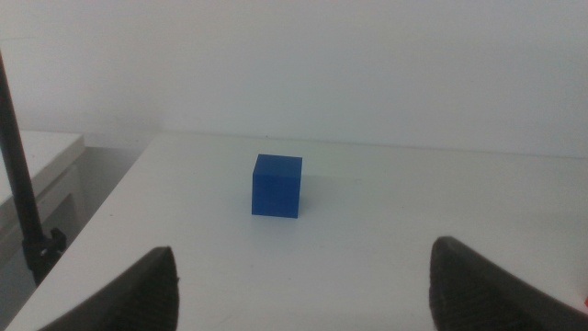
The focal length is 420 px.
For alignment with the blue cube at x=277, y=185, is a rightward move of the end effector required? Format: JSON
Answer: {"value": false}
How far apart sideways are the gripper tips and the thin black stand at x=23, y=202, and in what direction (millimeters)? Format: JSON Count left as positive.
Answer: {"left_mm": 286}
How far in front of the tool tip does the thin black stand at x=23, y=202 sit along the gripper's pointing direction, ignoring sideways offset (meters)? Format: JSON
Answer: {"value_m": 0.294}
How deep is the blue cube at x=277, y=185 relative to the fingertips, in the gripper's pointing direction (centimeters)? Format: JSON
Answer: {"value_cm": 30.4}
